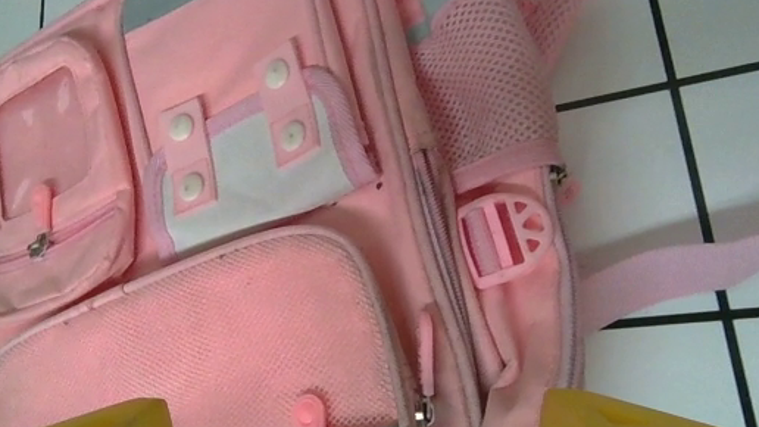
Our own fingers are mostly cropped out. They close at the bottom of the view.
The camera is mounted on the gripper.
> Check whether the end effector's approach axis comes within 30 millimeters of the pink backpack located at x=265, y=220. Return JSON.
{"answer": false}
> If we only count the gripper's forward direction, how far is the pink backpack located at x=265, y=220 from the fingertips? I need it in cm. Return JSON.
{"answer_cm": 16.2}
